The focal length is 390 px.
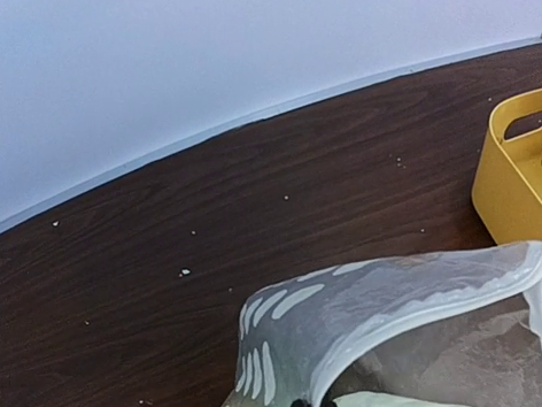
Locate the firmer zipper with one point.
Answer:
(451, 306)

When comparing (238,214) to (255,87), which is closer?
(238,214)

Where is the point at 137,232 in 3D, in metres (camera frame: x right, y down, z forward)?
(-0.157, 0.033, 0.435)

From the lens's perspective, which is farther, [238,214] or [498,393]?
[238,214]

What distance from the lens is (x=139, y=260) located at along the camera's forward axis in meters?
0.412

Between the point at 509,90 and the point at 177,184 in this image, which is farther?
the point at 509,90

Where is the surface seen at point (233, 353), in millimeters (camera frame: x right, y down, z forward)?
(-37, 139, 340)

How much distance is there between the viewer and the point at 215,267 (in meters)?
0.395

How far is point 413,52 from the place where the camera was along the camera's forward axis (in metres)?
0.553

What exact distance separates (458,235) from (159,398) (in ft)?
1.136

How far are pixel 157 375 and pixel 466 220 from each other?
1.182 feet

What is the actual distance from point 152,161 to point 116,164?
0.198ft

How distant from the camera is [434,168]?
43.2 cm

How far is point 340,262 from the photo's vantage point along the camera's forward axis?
379mm

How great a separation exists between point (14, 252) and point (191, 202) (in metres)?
0.266

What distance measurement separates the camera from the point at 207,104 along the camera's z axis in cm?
50.4

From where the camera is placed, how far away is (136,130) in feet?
1.613

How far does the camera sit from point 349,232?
39.7 centimetres
